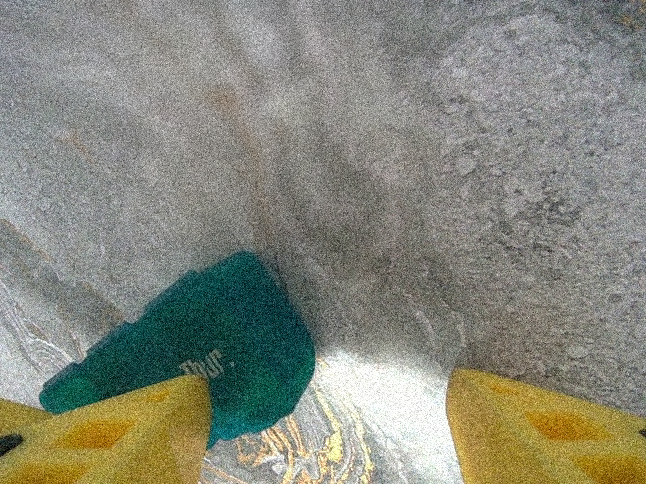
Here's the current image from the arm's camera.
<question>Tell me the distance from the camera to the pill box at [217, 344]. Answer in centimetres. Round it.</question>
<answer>The range from the camera to the pill box at [217, 344] is 9 cm.</answer>
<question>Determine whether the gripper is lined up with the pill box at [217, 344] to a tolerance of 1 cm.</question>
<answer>No</answer>
